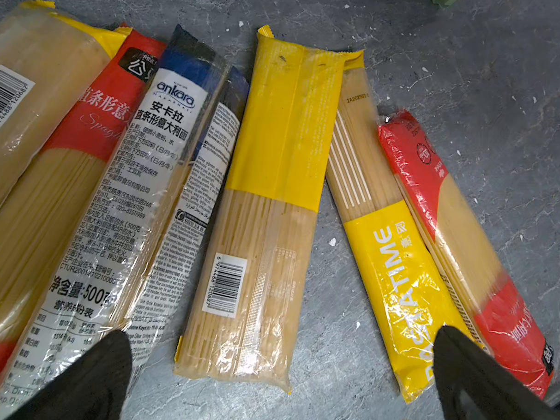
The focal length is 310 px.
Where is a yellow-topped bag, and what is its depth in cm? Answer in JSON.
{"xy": [239, 338], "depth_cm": 21.8}
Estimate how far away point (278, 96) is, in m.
0.269
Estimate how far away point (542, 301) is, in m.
0.372
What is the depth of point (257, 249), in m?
0.234
